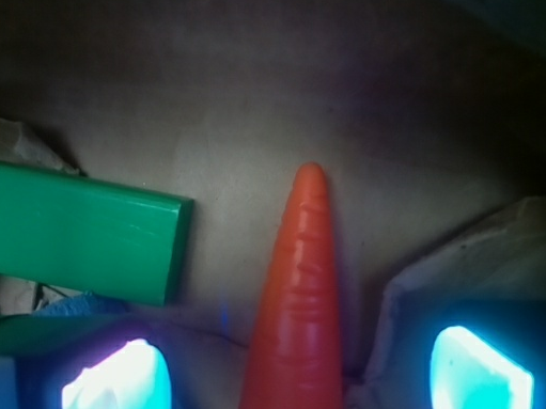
**Question:** Compute the depth of the spot at (x=175, y=62) in camera coordinates.
**Answer:** 0.107 m

**Question:** Using depth, how far is the carrot at pixel (x=293, y=346) from the spot at (x=544, y=125)?
**Answer:** 0.096 m

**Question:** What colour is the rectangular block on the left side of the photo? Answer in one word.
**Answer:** Green

**Question:** what is distance of the carrot at pixel (x=293, y=346) to the camera
**Answer:** 0.084 m

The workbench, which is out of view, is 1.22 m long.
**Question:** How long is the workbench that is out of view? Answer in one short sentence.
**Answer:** The workbench is 1.22 m long.

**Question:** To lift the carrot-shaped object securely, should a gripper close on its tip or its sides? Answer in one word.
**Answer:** Sides

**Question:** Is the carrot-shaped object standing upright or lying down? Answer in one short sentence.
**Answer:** The carrot-shaped object is lying down.

